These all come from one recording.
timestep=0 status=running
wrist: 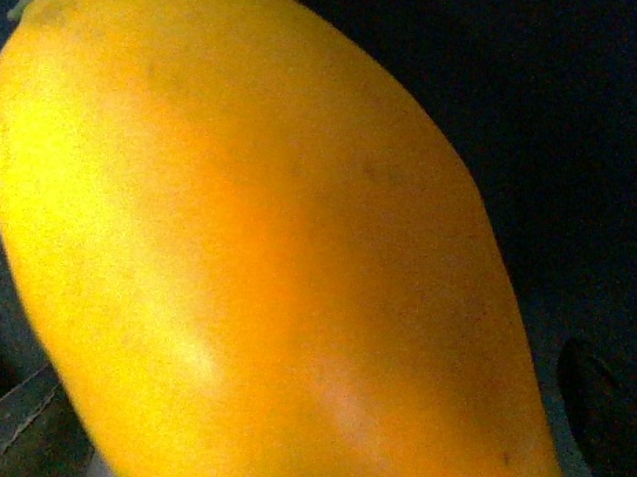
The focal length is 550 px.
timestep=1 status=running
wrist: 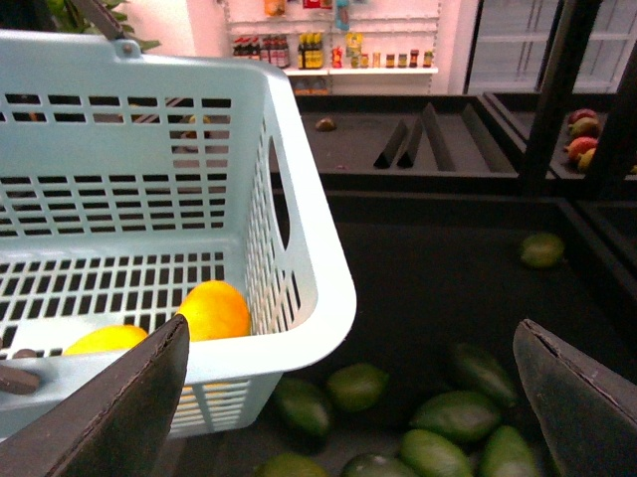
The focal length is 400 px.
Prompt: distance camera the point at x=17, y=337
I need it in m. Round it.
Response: Relative to the camera, the point at x=17, y=337 sits at a depth of 0.34 metres.

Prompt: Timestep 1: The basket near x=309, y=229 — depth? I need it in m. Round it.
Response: From where the picture was taken, the basket near x=309, y=229 is about 0.21 metres away.

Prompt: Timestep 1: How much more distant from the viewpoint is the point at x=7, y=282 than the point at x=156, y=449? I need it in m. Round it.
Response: The camera's distance to the point at x=7, y=282 is greater than its distance to the point at x=156, y=449 by 0.30 metres.

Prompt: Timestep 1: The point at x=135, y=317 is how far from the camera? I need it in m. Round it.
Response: Relative to the camera, the point at x=135, y=317 sits at a depth of 0.36 metres.

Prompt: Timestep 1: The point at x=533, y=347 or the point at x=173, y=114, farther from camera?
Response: Between the point at x=533, y=347 and the point at x=173, y=114, the one lying at greater depth is the point at x=173, y=114.

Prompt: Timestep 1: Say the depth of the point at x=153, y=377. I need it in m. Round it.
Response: The point at x=153, y=377 is at a depth of 0.08 metres.

